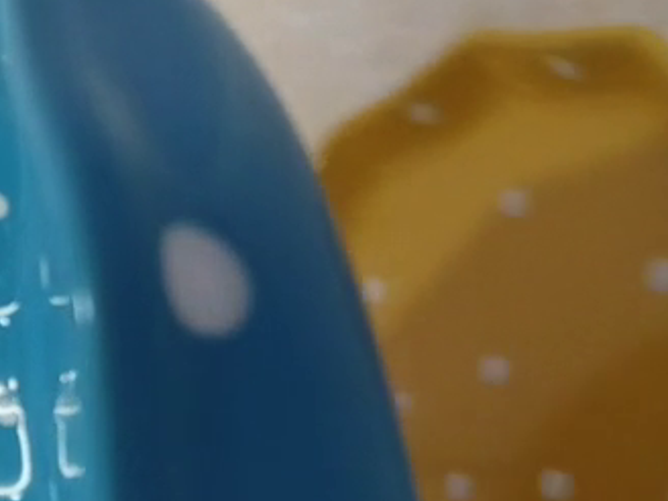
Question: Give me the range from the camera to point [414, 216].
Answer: Its depth is about 26.7 cm.

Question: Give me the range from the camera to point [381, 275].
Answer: Its depth is about 27.2 cm.

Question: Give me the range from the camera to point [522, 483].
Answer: Its depth is about 22.2 cm.

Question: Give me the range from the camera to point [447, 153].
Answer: Its depth is about 26.2 cm.

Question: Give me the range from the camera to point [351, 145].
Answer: Its depth is about 27.4 cm.

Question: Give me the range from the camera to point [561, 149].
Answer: Its depth is about 23.6 cm.

